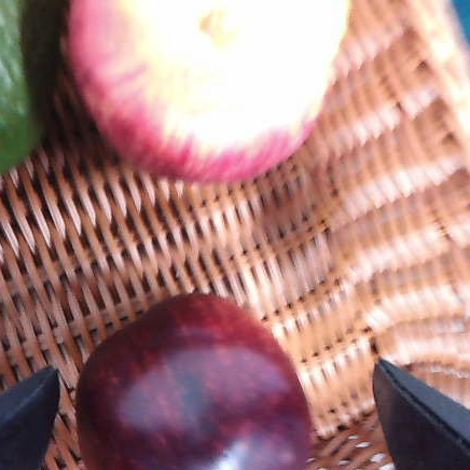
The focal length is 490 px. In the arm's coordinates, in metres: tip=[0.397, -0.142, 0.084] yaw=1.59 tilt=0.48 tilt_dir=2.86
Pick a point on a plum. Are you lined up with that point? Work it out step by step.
Plum: pixel (195, 409)
Spot straight below the gripper: (222, 377)
Gap right in the picture ≈ -0.008 m
Gap up in the picture ≈ -0.005 m
Picture right, in the arm's axes = (cos(yaw), sin(yaw)) = (cos(1.59), sin(1.59)) = (-0.019, 1.000)
Picture up, in the arm's axes = (-sin(yaw), cos(yaw)) = (-1.000, -0.019)
Move = gap right · picture right + gap up · picture up = -0.008 · (-0.019, 1.000) + (-0.005) · (-1.000, -0.019) = (0.005, -0.008) m
Target = tip + move = (0.397, -0.142) + (0.005, -0.008) = (0.402, -0.150) m
Length of the move = √(0.005² + (-0.008)²) = 0.009 m
Lined up (within 0.02 m)? 0.009 < 0.02, so yes
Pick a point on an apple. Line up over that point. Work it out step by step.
Apple: pixel (206, 82)
Spot straight below the gripper: (222, 377)
Gap right in the picture ≈ -0.007 m
Gap up in the picture ≈ 0.067 m
Picture right, in the arm's axes = (cos(yaw), sin(yaw)) = (cos(1.59), sin(1.59)) = (-0.019, 1.000)
Picture up, in the arm's axes = (-sin(yaw), cos(yaw)) = (-1.000, -0.019)
Move = gap right · picture right + gap up · picture up = -0.007 · (-0.019, 1.000) + 0.067 · (-1.000, -0.019) = (-0.067, -0.008) m
Target = tip + move = (0.397, -0.142) + (-0.067, -0.008) = (0.330, -0.150) m
Length of the move = √((-0.067)² + (-0.008)²) = 0.067 m
Lined up already (within 0.02 m)? 0.067 ≥ 0.02, so no
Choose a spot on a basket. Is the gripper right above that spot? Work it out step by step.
Basket: pixel (404, 271)
Spot straight below the gripper: (222, 377)
Gap right in the picture ≈ 0.065 m
Gap up in the picture ≈ 0.030 m
Picture right, in the arm's axes = (cos(yaw), sin(yaw)) = (cos(1.59), sin(1.59)) = (-0.019, 1.000)
Picture up, in the arm's axes = (-sin(yaw), cos(yaw)) = (-1.000, -0.019)
Move = gap right · picture right + gap up · picture up = 0.065 · (-0.019, 1.000) + 0.030 · (-1.000, -0.019) = (-0.031, 0.064) m
Target = tip + move = (0.397, -0.142) + (-0.031, 0.064) = (0.366, -0.078) m
Length of the move = √((-0.031)² + 0.064²) = 0.071 m
Lined up (within 0.02 m)? 0.071 ≥ 0.02, so no
